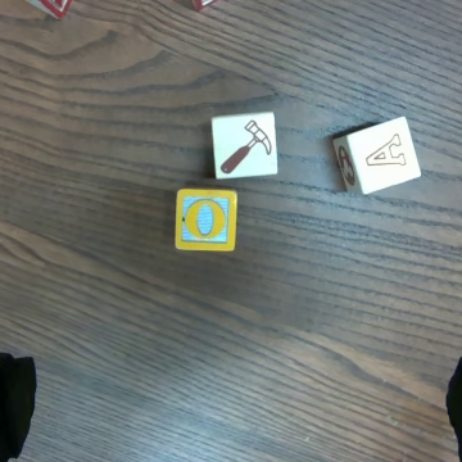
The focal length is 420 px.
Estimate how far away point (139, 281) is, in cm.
24.2
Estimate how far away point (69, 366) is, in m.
0.250
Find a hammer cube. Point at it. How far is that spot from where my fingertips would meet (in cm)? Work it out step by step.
Where the fingertips would meet: at (221, 379), depth ≈ 9.5 cm
Hammer cube: at (245, 155), depth ≈ 20.1 cm
Forward = object depth - fingertip depth = 20.1 - 9.5 = 10.6 cm
Right of the fingertips ≈ 1.1 cm
Down from the fingertips ≈ -7.0 cm
Straight-line distance = sqrt(forward^2 + right^2 + down^2) = sqrt(10.6^2 + 1.1^2 + (-7.0)^2) = 12.8 cm
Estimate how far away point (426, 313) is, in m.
0.240
